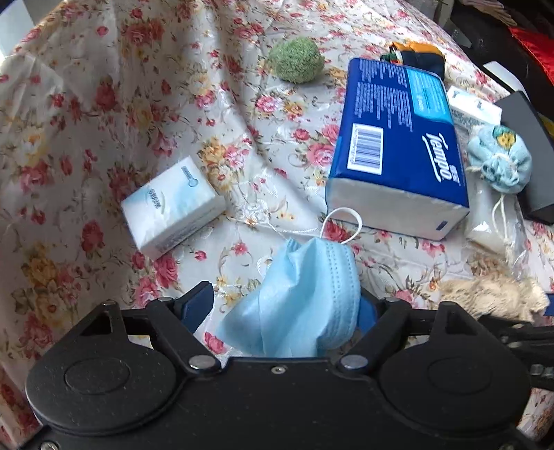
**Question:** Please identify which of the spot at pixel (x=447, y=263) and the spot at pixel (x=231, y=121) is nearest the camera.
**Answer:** the spot at pixel (x=447, y=263)

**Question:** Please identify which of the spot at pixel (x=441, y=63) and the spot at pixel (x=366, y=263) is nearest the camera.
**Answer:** the spot at pixel (x=366, y=263)

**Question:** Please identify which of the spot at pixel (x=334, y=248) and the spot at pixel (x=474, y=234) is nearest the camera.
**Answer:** the spot at pixel (x=334, y=248)

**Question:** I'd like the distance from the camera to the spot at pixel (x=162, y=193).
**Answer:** 17.3 cm

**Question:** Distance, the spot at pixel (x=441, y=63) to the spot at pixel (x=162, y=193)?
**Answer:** 34.6 cm

